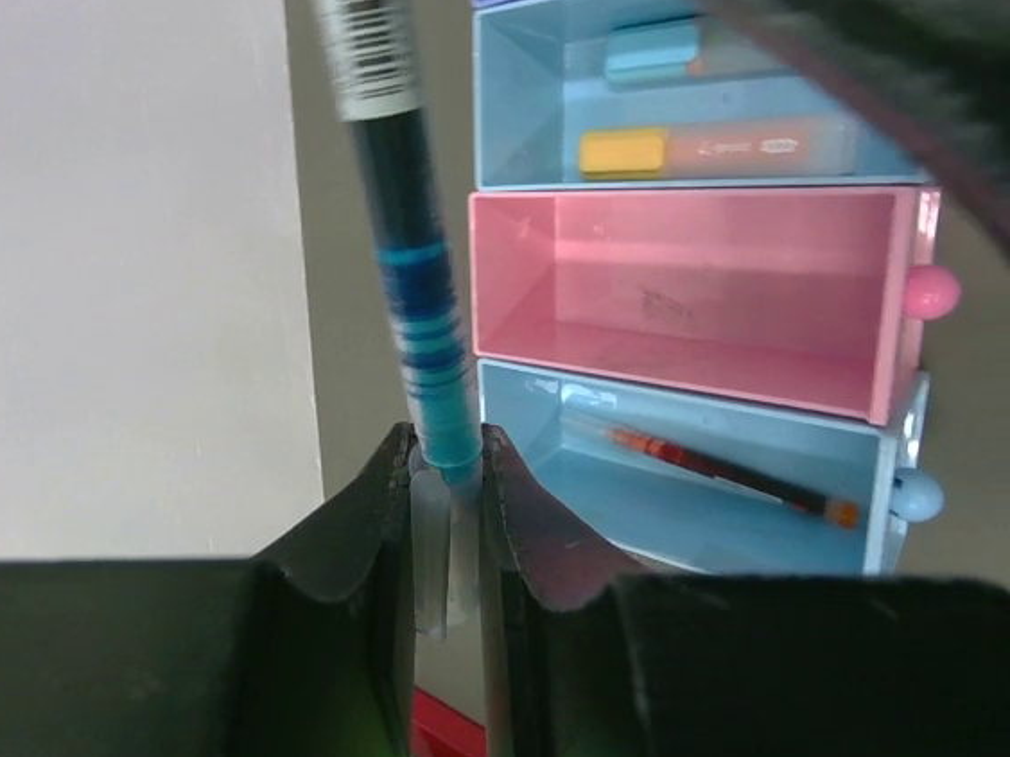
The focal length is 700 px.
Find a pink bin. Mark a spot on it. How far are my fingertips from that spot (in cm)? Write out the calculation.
Where the fingertips would meet: pixel (449, 443), depth ≈ 14.9 cm
Pink bin: pixel (777, 296), depth ≈ 30.1 cm
Forward = object depth - fingertip depth = 30.1 - 14.9 = 15.2 cm
Right of the fingertips ≈ 14.2 cm
Down from the fingertips ≈ -4.3 cm
Straight-line distance = √(forward² + right² + down²) = √(15.2² + 14.2² + (-4.3)²) = 21.2 cm
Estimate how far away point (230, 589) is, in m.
0.035
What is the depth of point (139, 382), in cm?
42.4
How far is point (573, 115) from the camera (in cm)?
34.3
